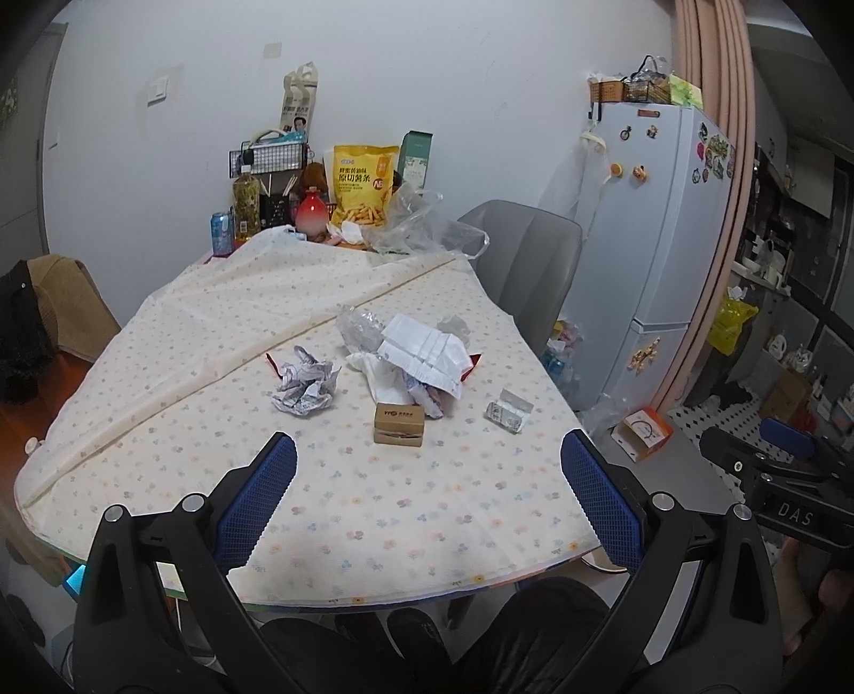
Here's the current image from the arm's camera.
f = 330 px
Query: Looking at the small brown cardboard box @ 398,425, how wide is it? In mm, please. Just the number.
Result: 46
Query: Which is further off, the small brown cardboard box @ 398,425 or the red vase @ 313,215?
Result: red vase
